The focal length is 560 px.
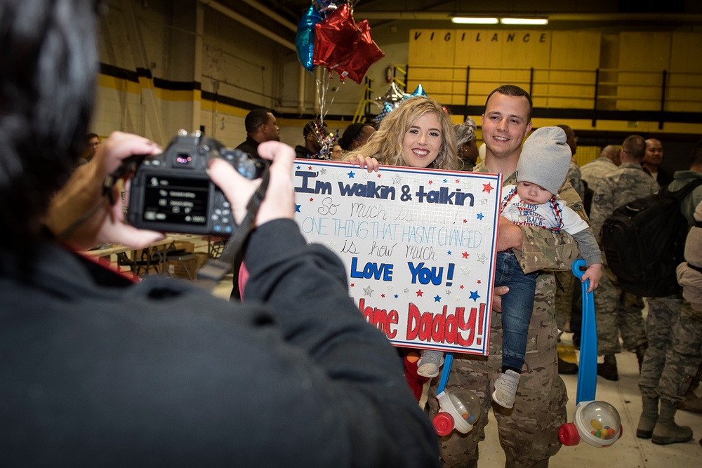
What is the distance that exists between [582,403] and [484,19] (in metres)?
11.1

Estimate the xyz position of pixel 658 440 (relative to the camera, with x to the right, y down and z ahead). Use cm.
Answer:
(186, 125, 339)

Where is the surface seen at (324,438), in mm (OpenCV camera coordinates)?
(-23, 180, 494)

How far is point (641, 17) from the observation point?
492 inches

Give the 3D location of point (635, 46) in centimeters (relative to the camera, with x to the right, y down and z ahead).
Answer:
(611, -403, 1203)

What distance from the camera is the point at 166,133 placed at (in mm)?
11094

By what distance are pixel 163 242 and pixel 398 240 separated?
4314mm

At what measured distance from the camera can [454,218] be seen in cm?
221

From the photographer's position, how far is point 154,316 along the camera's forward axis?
49 centimetres

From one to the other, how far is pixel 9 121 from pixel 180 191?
1.35 ft

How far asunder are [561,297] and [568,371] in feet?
2.49

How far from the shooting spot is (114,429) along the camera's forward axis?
44 cm

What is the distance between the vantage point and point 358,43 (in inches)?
150

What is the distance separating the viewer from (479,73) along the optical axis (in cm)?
1255

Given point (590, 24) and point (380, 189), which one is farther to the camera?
point (590, 24)

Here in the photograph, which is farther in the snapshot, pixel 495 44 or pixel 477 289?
pixel 495 44

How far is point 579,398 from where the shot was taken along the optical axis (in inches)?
84.8

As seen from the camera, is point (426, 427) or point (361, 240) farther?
point (361, 240)

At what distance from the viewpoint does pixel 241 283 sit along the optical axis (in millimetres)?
1445

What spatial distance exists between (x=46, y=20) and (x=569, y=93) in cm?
1306

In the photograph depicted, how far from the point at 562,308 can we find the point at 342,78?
2820mm

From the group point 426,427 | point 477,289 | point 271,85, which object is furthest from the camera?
point 271,85

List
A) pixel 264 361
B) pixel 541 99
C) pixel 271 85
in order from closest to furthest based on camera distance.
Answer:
pixel 264 361, pixel 541 99, pixel 271 85
